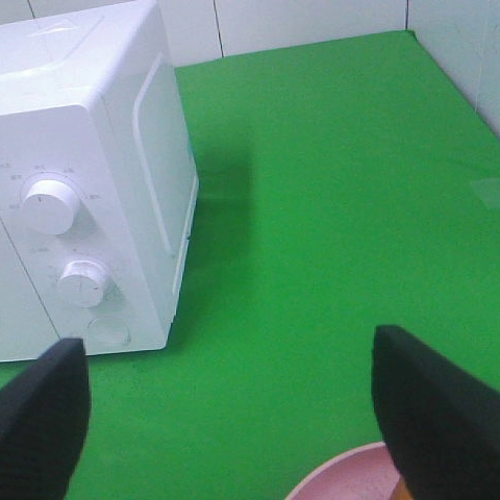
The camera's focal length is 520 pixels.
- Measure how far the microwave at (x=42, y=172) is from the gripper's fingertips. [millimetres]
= 273
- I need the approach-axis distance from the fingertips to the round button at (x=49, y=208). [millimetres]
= 242
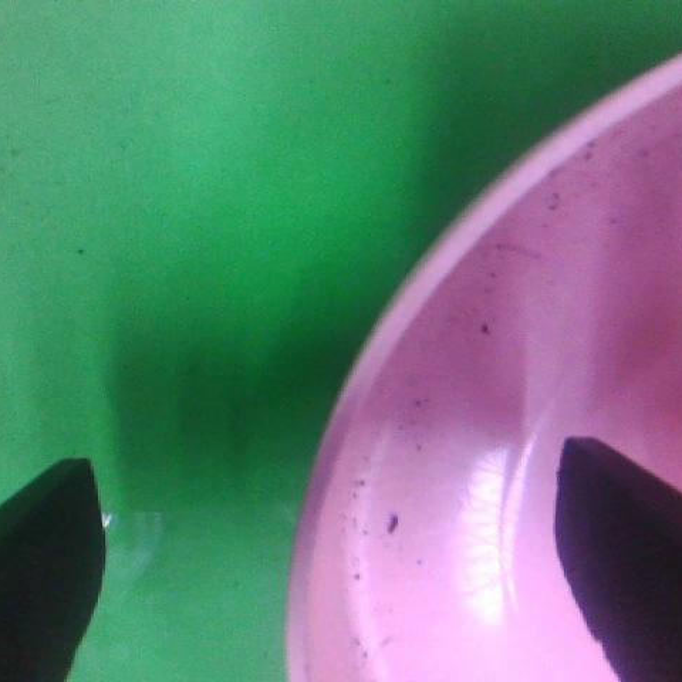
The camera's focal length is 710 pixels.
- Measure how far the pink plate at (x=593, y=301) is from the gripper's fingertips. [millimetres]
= 60
